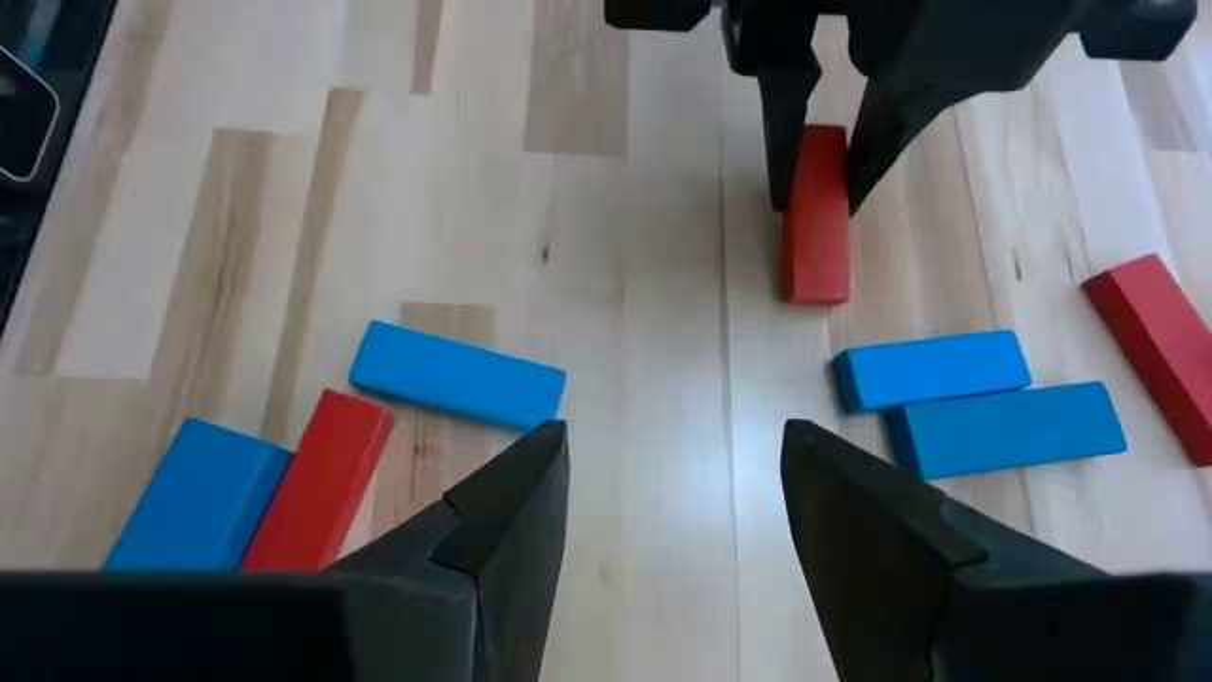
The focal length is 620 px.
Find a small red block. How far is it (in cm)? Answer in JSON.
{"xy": [815, 218], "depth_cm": 25.3}
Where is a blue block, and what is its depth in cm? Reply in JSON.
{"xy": [196, 520], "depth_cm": 18.6}
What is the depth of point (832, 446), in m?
0.093
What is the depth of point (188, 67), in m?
0.267
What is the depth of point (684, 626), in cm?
21.8
